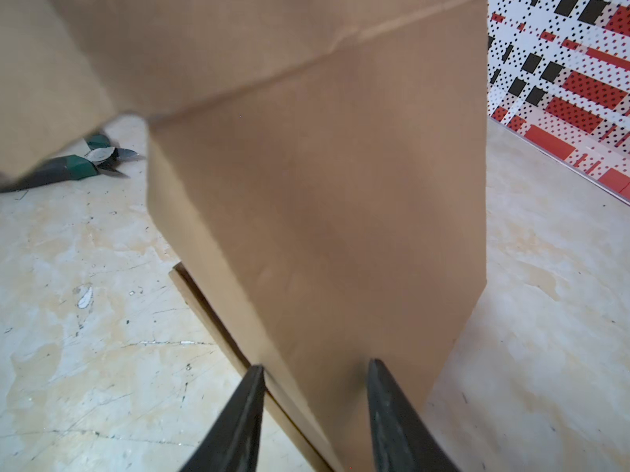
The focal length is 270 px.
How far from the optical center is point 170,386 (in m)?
0.18

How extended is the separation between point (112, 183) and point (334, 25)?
30.0cm

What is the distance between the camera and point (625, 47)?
1.048ft

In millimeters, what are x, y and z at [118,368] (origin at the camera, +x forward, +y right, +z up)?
(180, -133, -84)

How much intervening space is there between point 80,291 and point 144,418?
11.1cm

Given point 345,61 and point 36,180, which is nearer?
point 345,61

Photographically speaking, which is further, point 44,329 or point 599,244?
point 599,244

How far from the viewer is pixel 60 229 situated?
239 mm

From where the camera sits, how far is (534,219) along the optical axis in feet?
0.97

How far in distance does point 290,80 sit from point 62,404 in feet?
0.75

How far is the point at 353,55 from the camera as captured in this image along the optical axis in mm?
76

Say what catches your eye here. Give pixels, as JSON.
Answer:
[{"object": "paper box", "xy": [338, 205]}]

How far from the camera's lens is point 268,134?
6.3 cm

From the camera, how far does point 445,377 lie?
7.64 inches

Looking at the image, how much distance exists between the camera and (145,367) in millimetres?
182

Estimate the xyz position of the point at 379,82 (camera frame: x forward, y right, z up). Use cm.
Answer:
(8.6, 2.1, 4.7)

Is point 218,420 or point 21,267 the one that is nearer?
point 218,420

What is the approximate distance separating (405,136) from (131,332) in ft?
0.71
